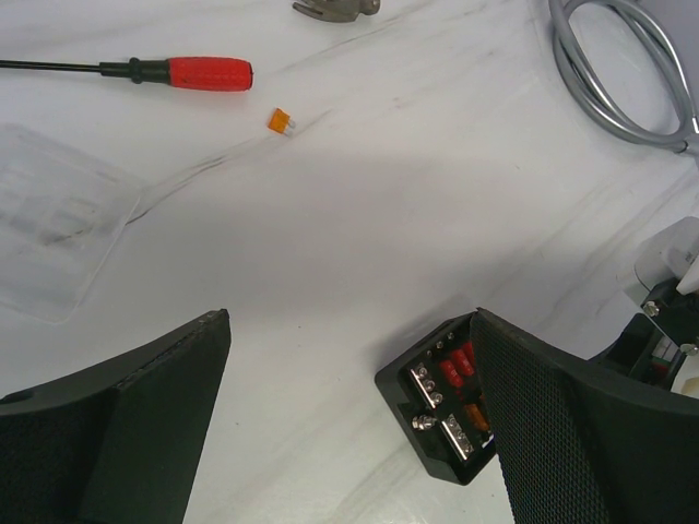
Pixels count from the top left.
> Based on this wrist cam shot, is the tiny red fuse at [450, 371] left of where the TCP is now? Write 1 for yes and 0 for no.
0
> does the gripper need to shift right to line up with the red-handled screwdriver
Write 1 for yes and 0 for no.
0
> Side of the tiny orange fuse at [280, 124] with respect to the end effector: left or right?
Left.
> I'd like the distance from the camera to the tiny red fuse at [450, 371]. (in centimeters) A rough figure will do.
29 cm.
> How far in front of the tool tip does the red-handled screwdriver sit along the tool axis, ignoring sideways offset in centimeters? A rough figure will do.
21 cm.
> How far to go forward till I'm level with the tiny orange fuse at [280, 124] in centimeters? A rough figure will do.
21 cm.
